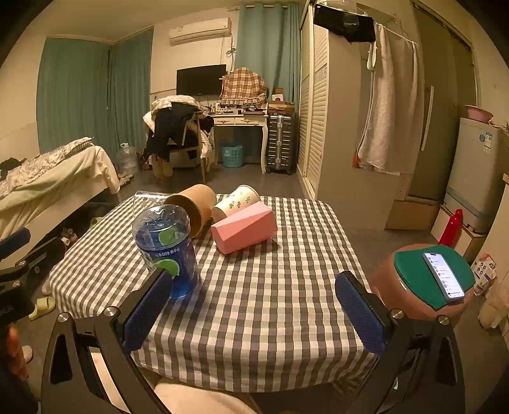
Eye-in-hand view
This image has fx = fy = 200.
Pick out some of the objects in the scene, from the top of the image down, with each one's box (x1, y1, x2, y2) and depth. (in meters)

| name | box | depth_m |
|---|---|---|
| black suitcase | [266, 114, 296, 174] | 2.208 |
| blue plastic basket | [220, 143, 244, 168] | 2.439 |
| brown paper cup | [164, 184, 217, 238] | 0.329 |
| white paper cup | [211, 185, 261, 223] | 0.371 |
| pink box | [211, 201, 277, 254] | 0.310 |
| blue plastic bottle | [132, 204, 199, 298] | 0.191 |
| pink stool | [367, 244, 473, 323] | 0.359 |

